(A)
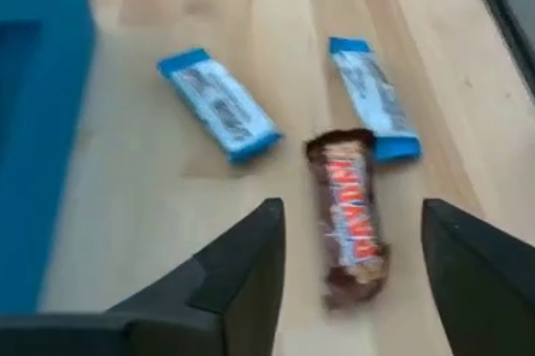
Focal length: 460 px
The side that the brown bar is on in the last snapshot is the right.
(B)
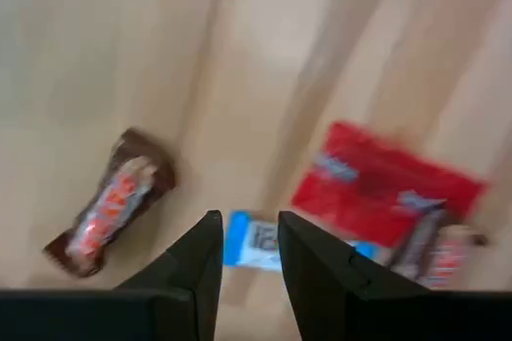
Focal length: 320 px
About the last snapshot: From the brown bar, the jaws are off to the right as seen in the photo.
